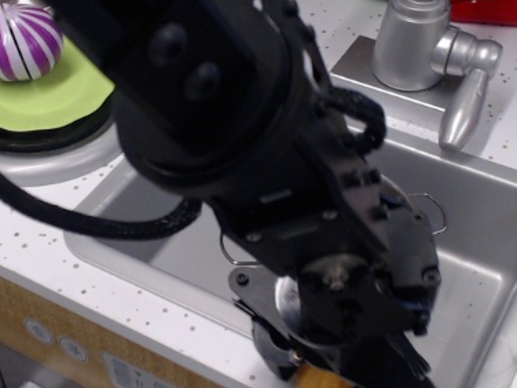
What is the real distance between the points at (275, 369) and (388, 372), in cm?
7.1
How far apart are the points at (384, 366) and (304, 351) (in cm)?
3.3
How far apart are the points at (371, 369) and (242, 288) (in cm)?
6.5
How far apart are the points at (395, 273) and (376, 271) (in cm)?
3.6
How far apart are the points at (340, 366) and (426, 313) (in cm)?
6.8
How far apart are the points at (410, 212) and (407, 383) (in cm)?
8.7
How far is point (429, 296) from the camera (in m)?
0.29
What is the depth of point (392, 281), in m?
0.28
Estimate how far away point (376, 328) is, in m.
0.28
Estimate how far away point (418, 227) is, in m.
0.28
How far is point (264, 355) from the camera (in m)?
0.39
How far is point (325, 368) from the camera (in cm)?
34.4
